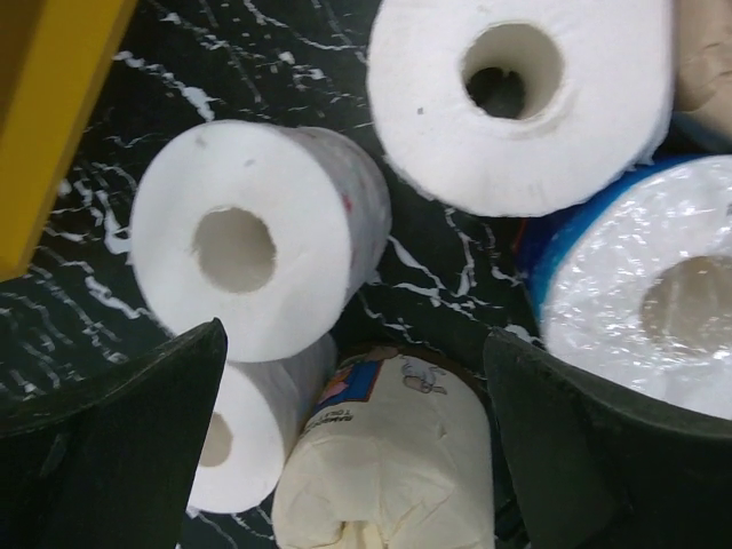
Since the labelled roll at (387, 469) won't move, the white paper roll at (636, 308) must go to the left in the image to meet it.
The white paper roll at (636, 308) is the target; the vertical direction the labelled roll at (387, 469) needs to travel in the image is up.
